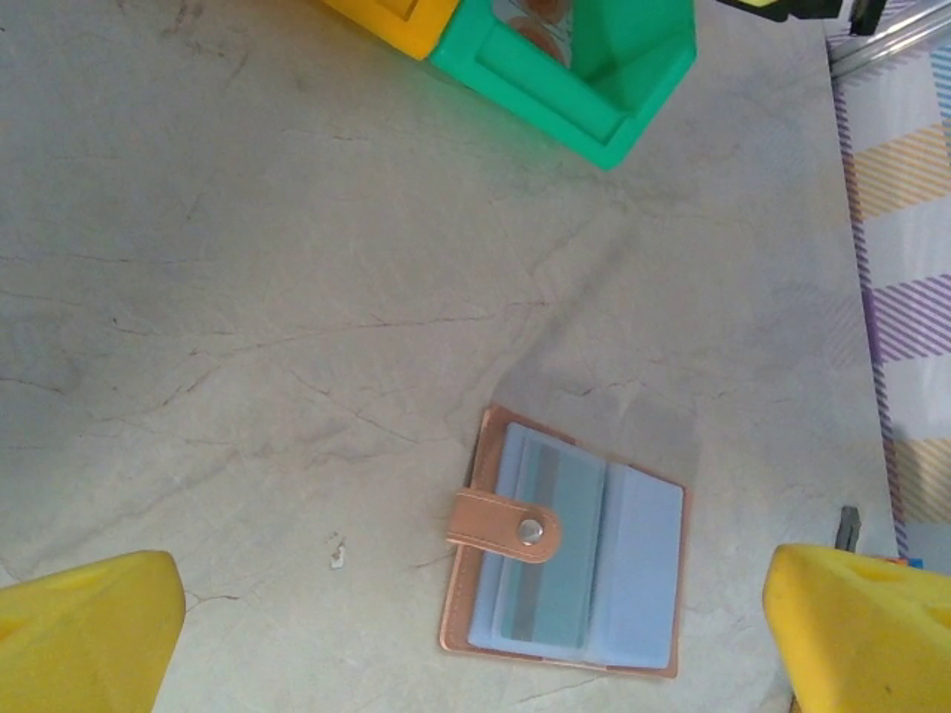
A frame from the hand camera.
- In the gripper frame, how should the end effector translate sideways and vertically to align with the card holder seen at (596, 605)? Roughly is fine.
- 0.06 m to the right / 0.16 m down
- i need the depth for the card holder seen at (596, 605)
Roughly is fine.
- 0.28 m
